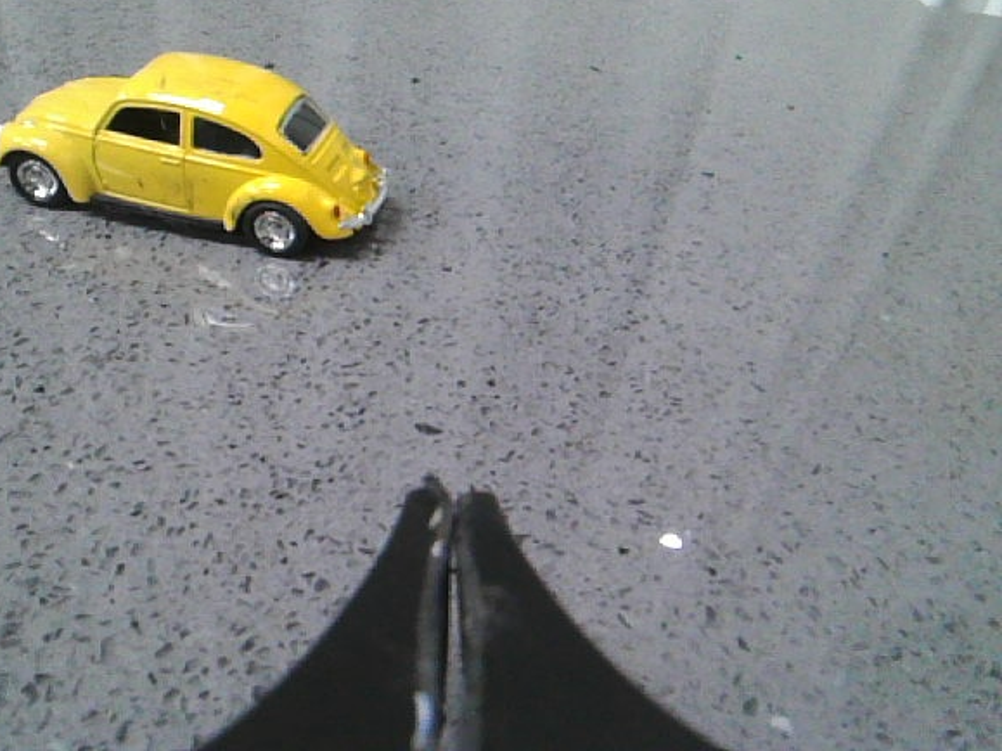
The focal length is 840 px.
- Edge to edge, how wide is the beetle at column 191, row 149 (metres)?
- It's about 0.047 m across.
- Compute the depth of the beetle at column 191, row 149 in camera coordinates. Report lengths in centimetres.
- I'd estimate 23.0 cm.
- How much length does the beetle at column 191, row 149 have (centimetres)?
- 10.4 cm.
